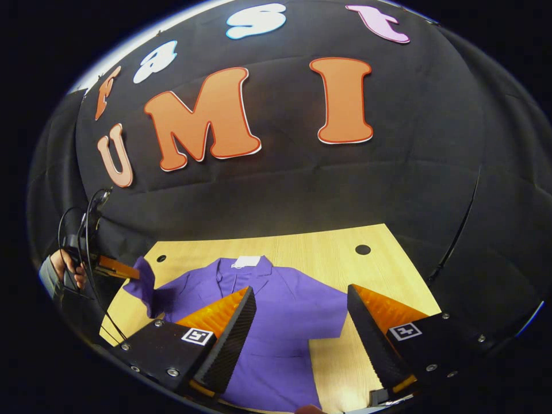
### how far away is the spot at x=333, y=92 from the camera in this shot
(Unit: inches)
About 14.1 in

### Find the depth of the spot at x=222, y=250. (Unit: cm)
About 68.5 cm

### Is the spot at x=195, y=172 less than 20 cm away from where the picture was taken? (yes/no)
No

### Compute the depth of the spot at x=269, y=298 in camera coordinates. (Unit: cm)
About 43.3 cm

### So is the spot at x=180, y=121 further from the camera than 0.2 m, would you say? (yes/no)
Yes

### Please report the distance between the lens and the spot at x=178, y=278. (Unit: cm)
About 54.3 cm

